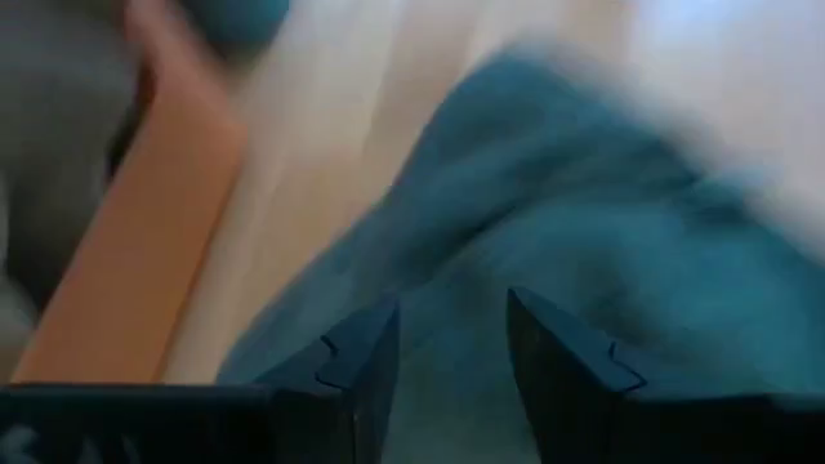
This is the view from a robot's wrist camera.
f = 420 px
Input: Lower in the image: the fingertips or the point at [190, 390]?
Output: the point at [190, 390]
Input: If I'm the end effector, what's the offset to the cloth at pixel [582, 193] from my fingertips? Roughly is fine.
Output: 45 mm to the right, 21 mm up, 40 mm forward
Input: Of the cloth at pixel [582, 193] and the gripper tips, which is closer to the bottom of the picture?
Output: the gripper tips
